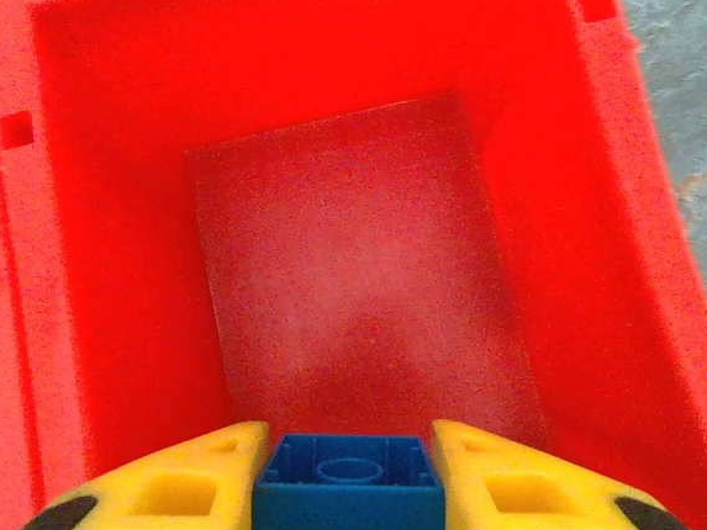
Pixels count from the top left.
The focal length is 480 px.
How far away does the surface at [543, 477] sit from the point where this was shot?
=> 7.0 centimeters
Tell me if the surface at [327, 353] is beyond 20 centimeters from the camera. (Y/N)
=> N
Estimate the camera's range to the blue block at [348, 501].
=> 7.2 centimeters
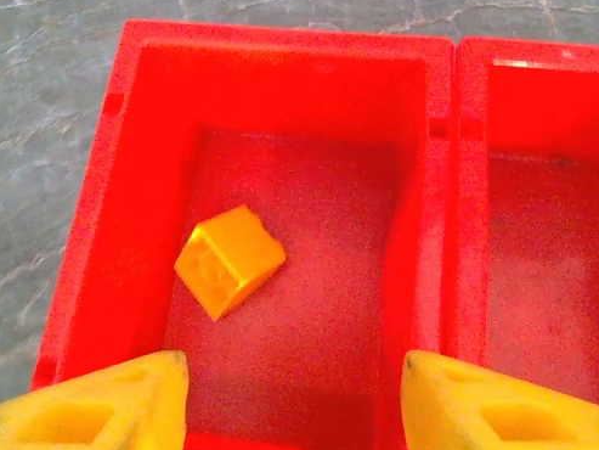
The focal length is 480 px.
How far away does the red containers at [442, 187] sit from the point where this was shot?
=> 14.8 centimeters
Tell me if the surface at [50, 428] is beyond 3 centimeters from the camera. (Y/N)
=> Y
Estimate the camera's range to the surface at [304, 79].
=> 18.1 centimeters
